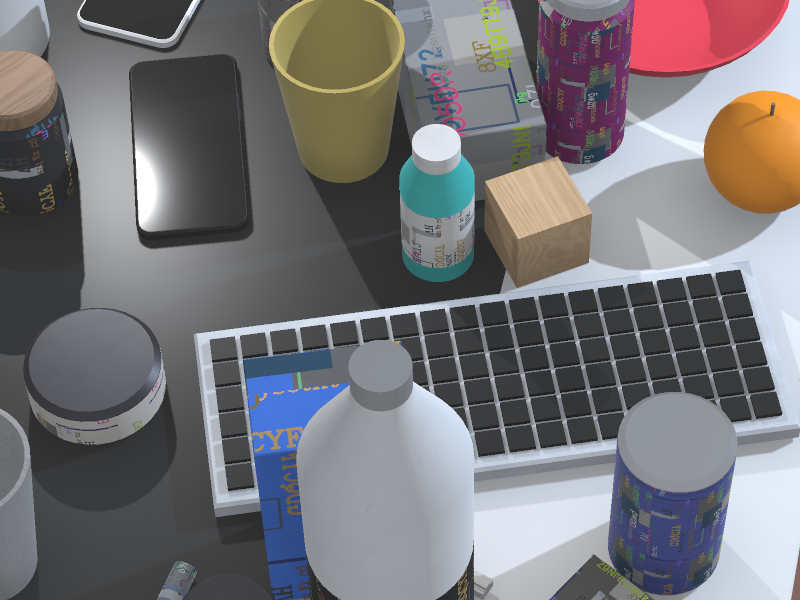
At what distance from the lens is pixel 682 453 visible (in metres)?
1.30

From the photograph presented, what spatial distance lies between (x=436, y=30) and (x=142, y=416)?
0.33m

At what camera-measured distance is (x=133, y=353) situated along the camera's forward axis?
1452 millimetres

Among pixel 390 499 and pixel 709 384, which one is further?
pixel 709 384

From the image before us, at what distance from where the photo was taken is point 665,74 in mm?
1577

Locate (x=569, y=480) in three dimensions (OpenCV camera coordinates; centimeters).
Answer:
(10.3, 10.9, 143.2)

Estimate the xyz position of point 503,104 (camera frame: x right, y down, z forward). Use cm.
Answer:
(6.7, -12.6, 152.3)

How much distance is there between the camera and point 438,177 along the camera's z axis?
1.45 meters

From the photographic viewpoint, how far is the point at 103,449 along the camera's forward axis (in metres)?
1.45

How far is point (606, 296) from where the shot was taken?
1493 millimetres

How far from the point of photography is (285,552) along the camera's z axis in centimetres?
132.9

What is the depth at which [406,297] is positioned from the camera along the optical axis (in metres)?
1.52

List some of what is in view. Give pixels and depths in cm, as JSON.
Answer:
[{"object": "keyboard", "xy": [532, 368], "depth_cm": 146.1}, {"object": "cup", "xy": [337, 60], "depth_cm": 157.2}]

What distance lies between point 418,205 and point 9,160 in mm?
267

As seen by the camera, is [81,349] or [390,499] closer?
[390,499]

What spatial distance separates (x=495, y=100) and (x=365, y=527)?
0.46m

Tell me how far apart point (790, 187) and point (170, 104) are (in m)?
0.42
